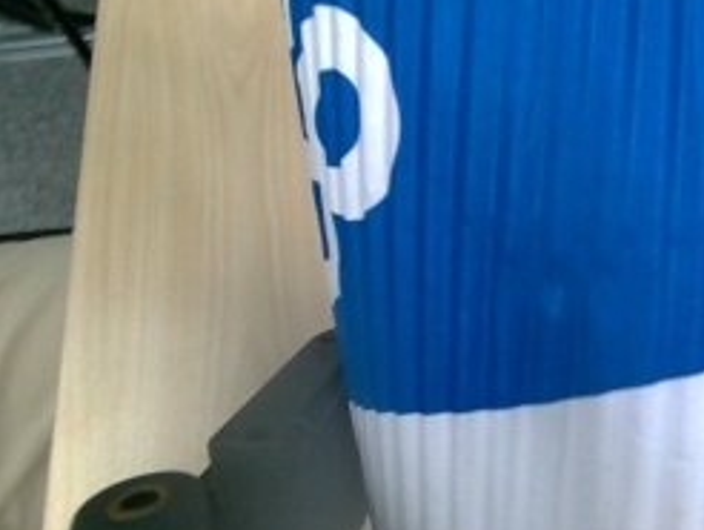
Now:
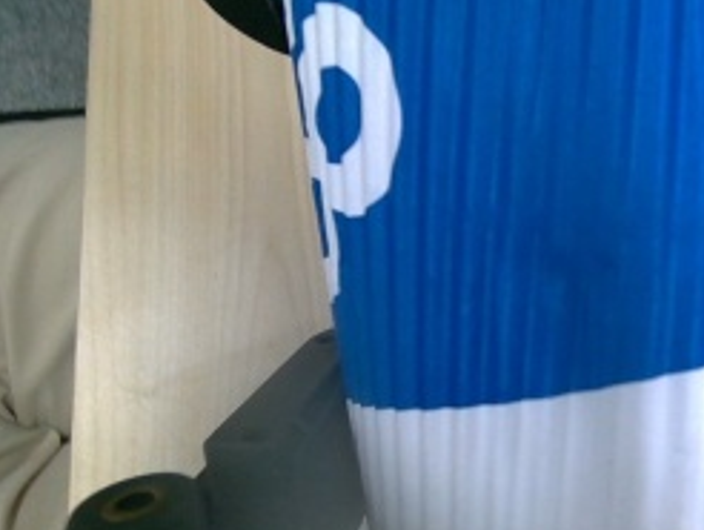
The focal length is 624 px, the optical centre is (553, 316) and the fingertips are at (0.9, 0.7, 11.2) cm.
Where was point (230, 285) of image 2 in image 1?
[208, 385]
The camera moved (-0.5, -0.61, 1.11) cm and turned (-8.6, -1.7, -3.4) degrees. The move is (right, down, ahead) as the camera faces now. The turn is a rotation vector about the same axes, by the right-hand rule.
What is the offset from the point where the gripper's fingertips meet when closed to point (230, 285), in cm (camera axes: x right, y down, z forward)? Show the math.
Match in image 1: (208, 385)
Lens distortion: small
With the camera's turn undone = (208, 385) rotated by (8.6, 1.7, 3.4) degrees = (232, 271)
Shift in y = 271 - 285 = -14 px
Pixels from centre = 271 - 316 = -45 px
Depth = (focal length * move down - pixels from centre * move ahead) / shift = (624 * (-0.61) - (-45) * 1.11) / (-14) = (-380.64 - (-49.95)) / (-14) = -330.69 / (-14) = 23.6 cm
Right of the camera = (x - centre x) * depth / focal length = (230 - 553) * 23.6 / 624 = -12.2 cm
Down from the camera = (y - centre y) * depth / focal length = (285 - 316) * 23.6 / 624 = -1.2 cm
From the fingertips = (right, down, depth) - fingertips = (-12.2, -1.2, 23.6) - (0.9, 0.7, 11.2) = (-13.1, -1.9, 12.4) cm
Between the fingers? no
